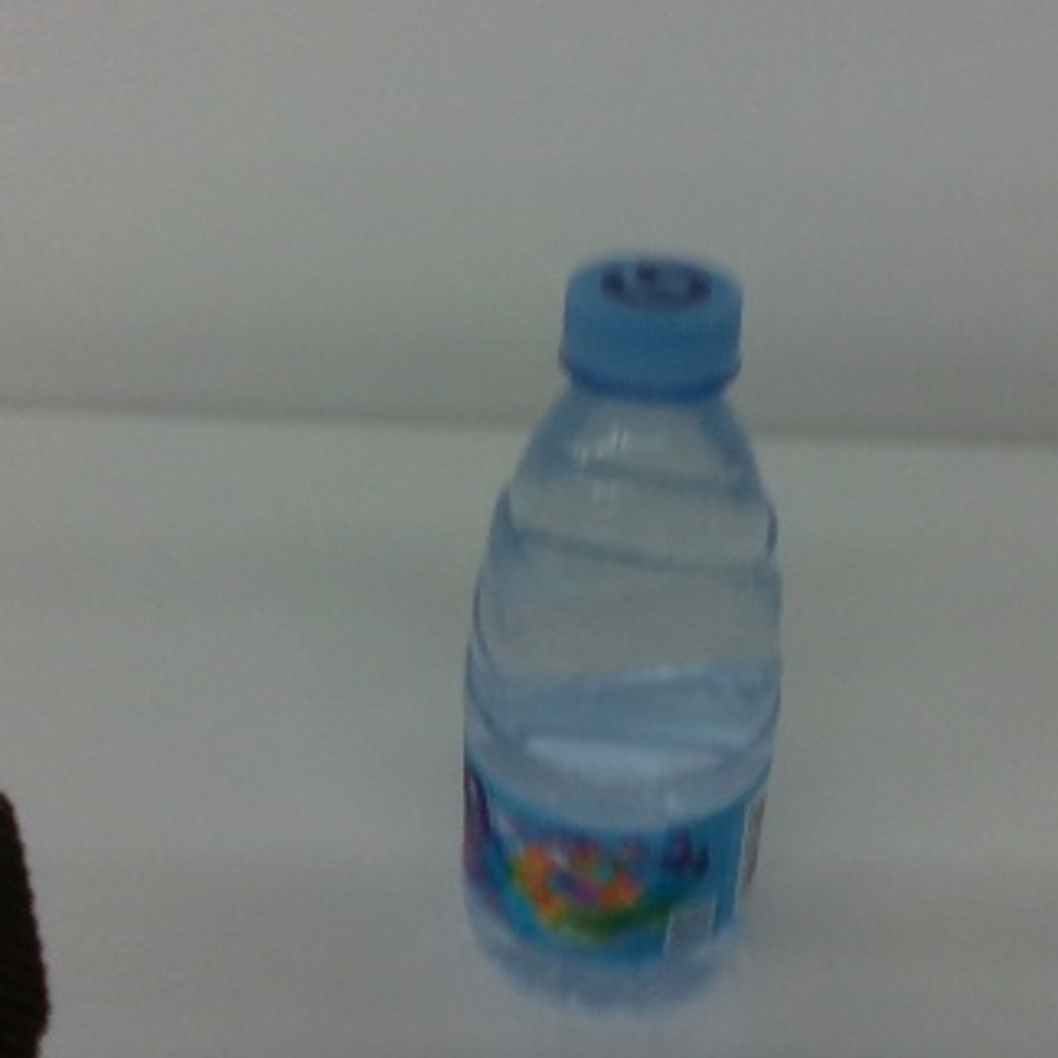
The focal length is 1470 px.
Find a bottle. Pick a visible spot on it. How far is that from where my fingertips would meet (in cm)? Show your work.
Where the fingertips would meet: pixel (627, 920), depth ~ 11.9 cm
Bottle: pixel (569, 889), depth ~ 31.7 cm
Ahead = object depth - fingertip depth = 31.7 - 11.9 = 19.8 cm
Right of the fingertips ~ 0.0 cm
Down from the fingertips ~ 4.7 cm
Straight-line distance = sqrt(ahead**2 + right**2 + down**2) = sqrt(19.8**2 + 0.0**2 + 4.7**2) = 20.4 cm
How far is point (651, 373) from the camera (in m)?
0.287
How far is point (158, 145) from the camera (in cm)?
56.8
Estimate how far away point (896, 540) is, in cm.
51.7
